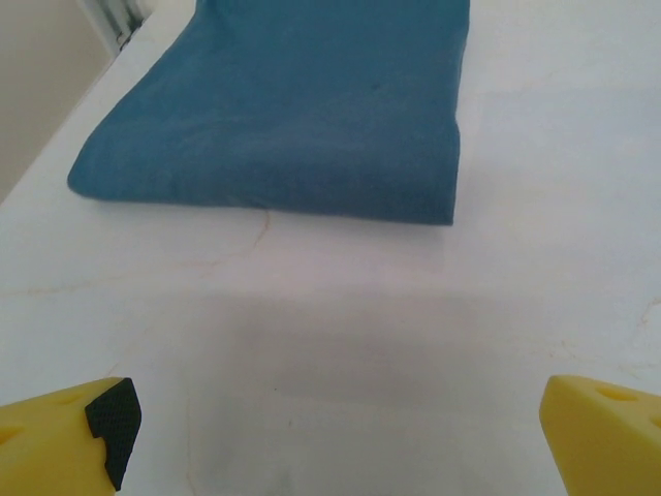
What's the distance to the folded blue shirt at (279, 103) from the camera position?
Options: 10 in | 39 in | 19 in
10 in
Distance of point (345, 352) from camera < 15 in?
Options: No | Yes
Yes
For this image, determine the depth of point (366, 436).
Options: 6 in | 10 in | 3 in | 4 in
6 in
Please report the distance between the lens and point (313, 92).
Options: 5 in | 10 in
10 in
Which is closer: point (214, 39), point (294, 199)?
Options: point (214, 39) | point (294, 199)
point (294, 199)
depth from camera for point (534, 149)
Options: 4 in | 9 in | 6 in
9 in
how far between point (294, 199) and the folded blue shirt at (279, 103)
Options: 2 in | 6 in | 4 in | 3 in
3 in
